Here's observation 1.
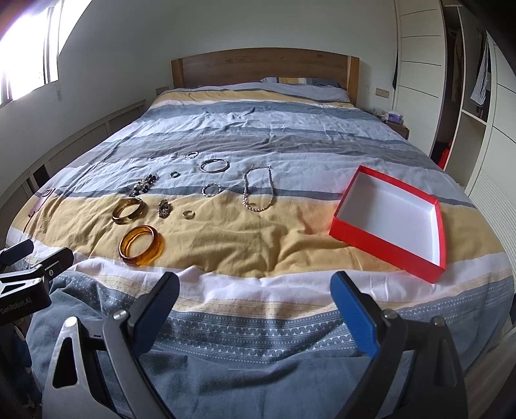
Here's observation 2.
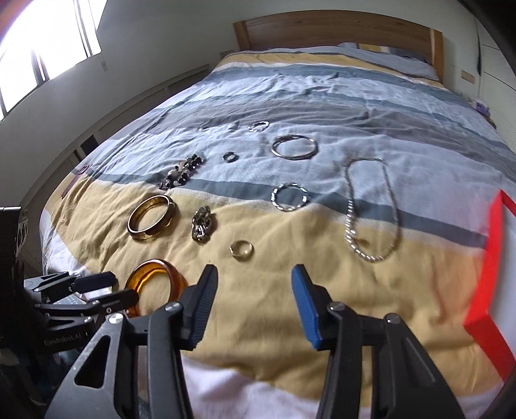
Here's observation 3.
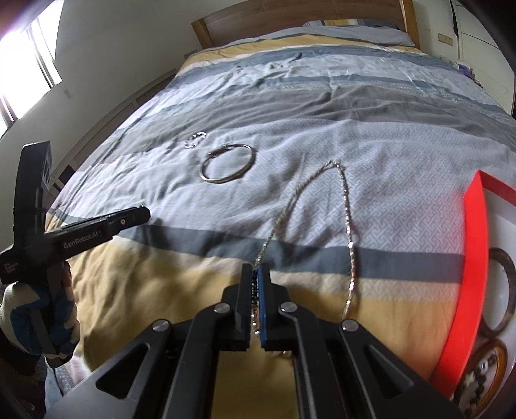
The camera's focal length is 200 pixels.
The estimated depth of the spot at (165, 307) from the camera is 5 in.
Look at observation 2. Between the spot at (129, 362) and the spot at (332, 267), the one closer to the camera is the spot at (129, 362).
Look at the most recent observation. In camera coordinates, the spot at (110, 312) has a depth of 6 in.
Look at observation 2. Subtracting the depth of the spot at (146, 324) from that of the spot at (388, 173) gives 6 in.
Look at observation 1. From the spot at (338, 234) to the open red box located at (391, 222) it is 5 in.
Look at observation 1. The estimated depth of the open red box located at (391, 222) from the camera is 12 in.
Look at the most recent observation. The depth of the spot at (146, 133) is 17 in.
